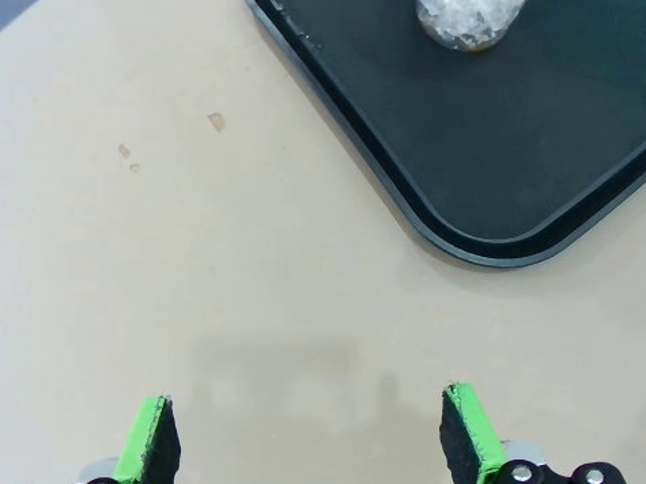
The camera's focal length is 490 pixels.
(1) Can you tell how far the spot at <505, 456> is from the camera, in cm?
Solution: ~10 cm
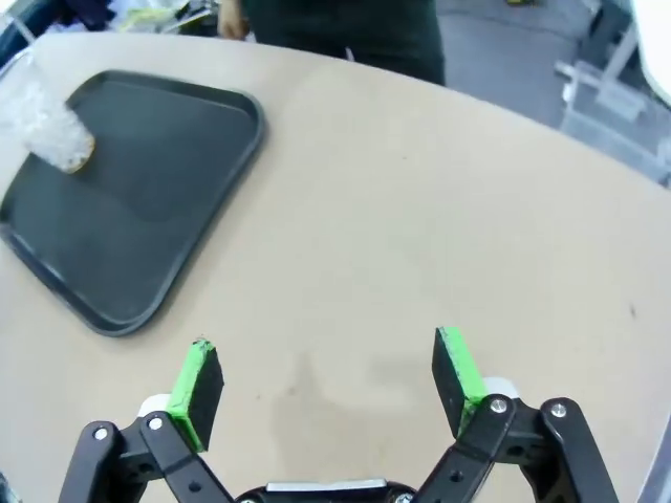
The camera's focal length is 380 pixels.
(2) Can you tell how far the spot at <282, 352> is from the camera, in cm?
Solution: ~27 cm
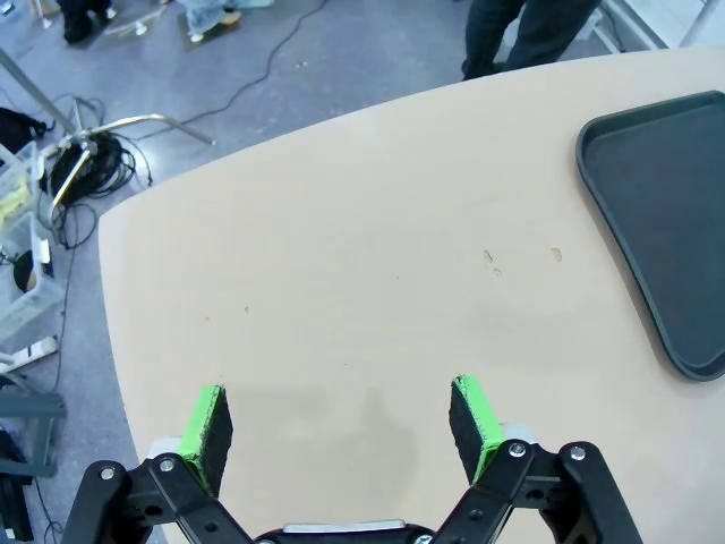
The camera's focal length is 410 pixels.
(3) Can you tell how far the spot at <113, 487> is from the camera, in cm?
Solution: ~8 cm
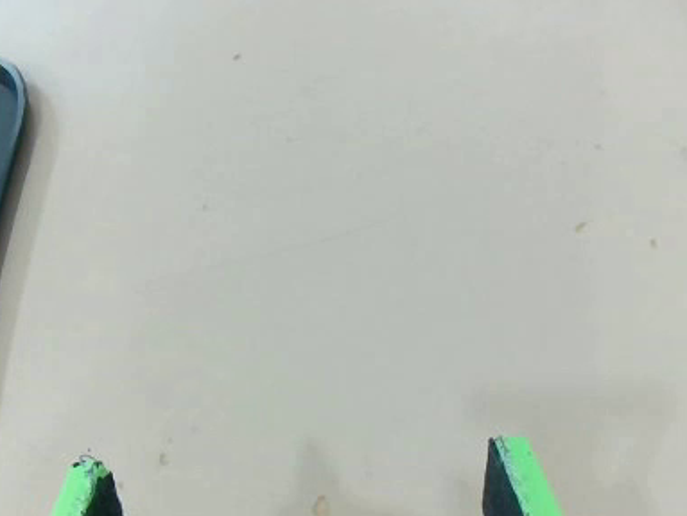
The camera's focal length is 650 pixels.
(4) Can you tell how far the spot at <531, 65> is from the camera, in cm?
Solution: ~29 cm
